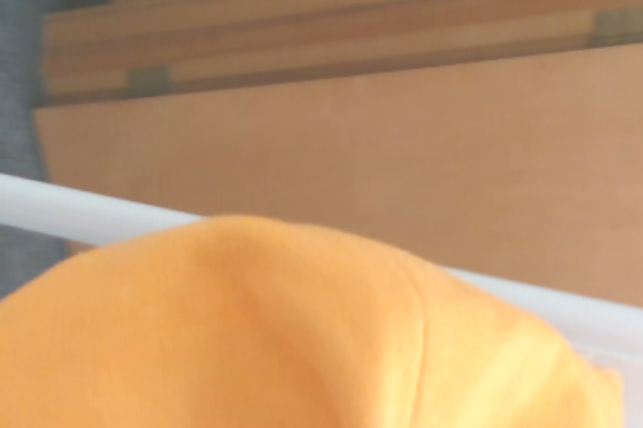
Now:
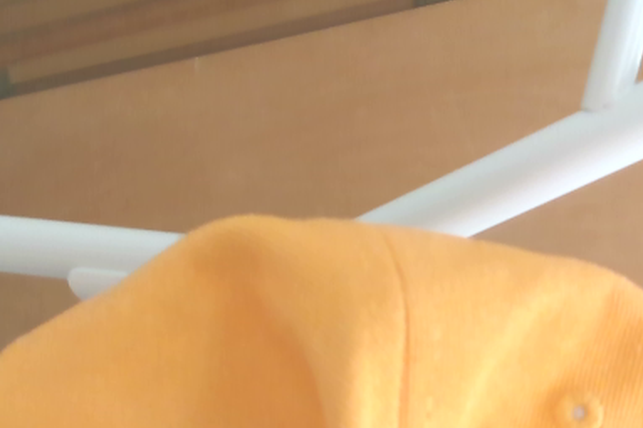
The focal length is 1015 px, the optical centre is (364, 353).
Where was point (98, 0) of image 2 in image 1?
[267, 9]
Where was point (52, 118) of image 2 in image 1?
[207, 119]
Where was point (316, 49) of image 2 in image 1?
[481, 79]
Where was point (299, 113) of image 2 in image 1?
[454, 140]
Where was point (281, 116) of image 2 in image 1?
[435, 142]
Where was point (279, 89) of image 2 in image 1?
[438, 115]
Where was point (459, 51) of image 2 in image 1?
[628, 96]
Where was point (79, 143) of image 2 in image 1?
[230, 146]
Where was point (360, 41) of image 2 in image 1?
[527, 75]
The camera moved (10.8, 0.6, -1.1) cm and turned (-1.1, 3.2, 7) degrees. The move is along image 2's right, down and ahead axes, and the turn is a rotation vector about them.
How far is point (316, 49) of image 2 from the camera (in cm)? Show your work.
Match in image 1: (481, 79)
Lens distortion: small
Without the rotation = (481, 79) rotated by (1.1, -3.2, -7) degrees = (389, 50)
Parallax in x = 389 - 316 = 73 px
Pixels from centre = 389 - 364 = 25 px
Depth = (focal length * move right - pixels from centre * move ahead) / parallax = (1015 * 10.8 - 25 * (-1.1)) / 73 = (10962 - (-27.5)) / 73 = 10989.5 / 73 = 150.5 cm
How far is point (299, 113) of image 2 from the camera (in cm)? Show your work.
Match in image 1: (454, 140)
Lens distortion: small
Without the rotation = (454, 140) rotated by (1.1, -3.2, -7) degrees = (370, 114)
Parallax in x = 370 - 299 = 71 px
Pixels from centre = 370 - 364 = 6 px
Depth = (focal length * move right - pixels from centre * move ahead) / parallax = (1015 * 10.8 - 6 * (-1.1)) / 71 = (10962 - (-6.6)) / 71 = 10968.6 / 71 = 154.5 cm
